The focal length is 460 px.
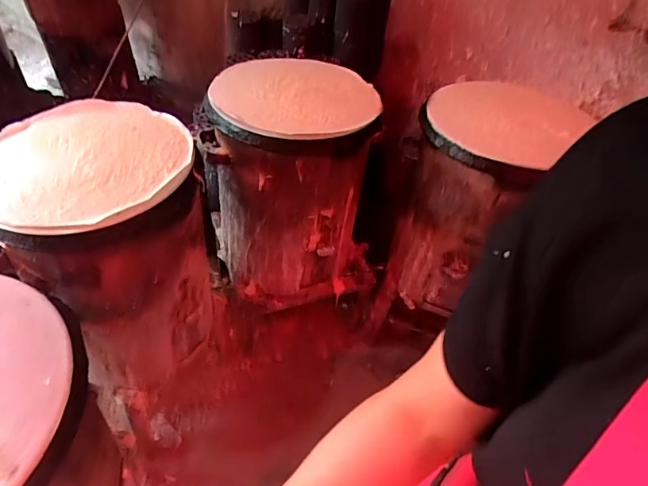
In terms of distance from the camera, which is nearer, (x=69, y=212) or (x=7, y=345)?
(x=7, y=345)

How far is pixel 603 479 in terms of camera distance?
0.663 ft

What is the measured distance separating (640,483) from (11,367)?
585 mm

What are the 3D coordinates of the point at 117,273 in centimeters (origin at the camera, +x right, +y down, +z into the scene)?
(-35.3, 5.2, 75.1)

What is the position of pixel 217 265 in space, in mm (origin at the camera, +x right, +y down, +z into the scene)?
(-399, 85, 1682)

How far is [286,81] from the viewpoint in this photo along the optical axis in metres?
1.087

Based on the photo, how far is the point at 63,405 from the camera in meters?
0.485

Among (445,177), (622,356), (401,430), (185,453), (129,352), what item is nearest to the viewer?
(622,356)

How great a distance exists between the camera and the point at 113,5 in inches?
76.75

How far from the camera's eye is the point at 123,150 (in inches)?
31.07

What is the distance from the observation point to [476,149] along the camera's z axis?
970mm

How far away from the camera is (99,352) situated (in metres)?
0.903

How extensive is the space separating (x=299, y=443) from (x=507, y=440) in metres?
1.235

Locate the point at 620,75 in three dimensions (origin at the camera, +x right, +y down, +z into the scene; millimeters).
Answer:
(915, -522, 1507)

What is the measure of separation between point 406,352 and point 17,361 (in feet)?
4.469

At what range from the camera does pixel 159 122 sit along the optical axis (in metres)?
0.876

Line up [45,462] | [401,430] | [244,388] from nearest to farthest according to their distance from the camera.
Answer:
[401,430], [45,462], [244,388]

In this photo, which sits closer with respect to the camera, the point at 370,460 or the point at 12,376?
the point at 370,460

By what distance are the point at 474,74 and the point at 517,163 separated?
0.880 metres

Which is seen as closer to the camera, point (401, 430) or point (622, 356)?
point (622, 356)

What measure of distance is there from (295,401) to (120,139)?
3.283 ft

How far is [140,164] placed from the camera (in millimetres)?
771

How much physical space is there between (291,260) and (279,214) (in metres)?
0.167
